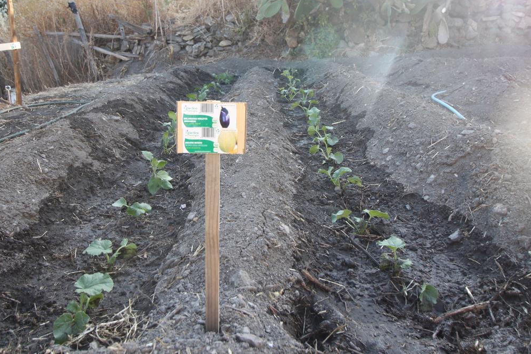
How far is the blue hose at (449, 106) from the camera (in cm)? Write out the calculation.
Edge pixels: (431, 94), (466, 119)
Actual size ≈ 43.0 cm
Size in pixels = √((466 - 431)² + (119 - 94)²) = 43 px
Focal length ≈ 440 px
Distance = focal length · actual size / size in pixels = 440 · 43.0 / 43 = 440.0 cm
